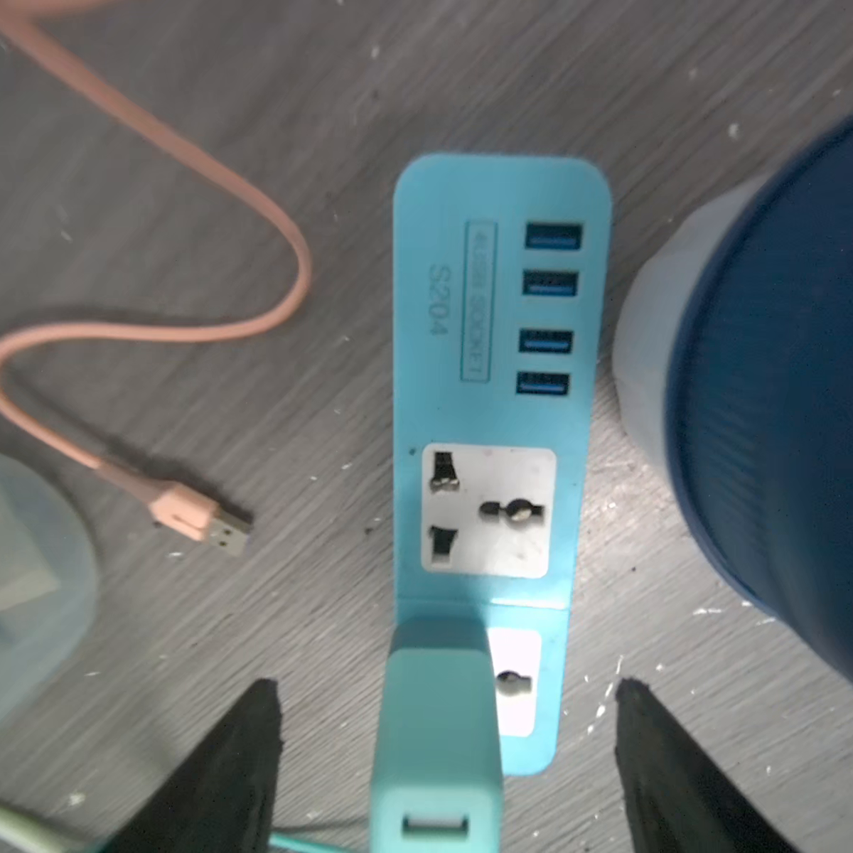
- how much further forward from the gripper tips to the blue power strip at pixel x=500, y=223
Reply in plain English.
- About 1.9 in, forward only.
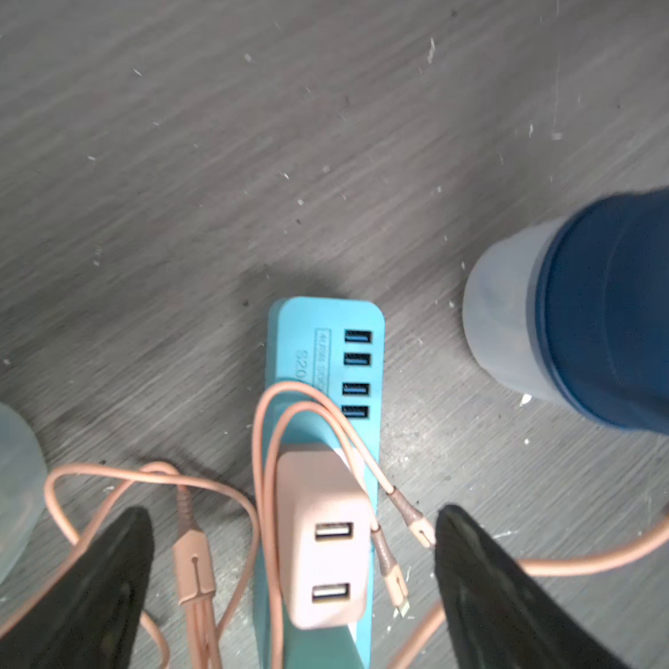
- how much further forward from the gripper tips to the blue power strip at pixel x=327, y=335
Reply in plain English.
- About 3.1 in, forward only.
